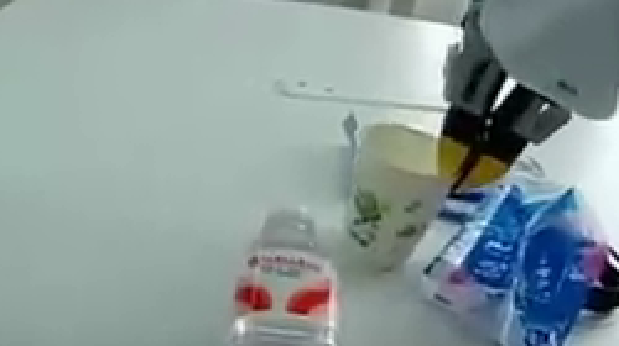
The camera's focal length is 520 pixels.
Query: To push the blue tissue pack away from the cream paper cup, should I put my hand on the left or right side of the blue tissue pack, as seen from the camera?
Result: Left
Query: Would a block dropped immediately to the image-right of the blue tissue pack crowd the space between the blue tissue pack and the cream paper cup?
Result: No
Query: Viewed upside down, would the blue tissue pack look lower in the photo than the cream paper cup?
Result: No
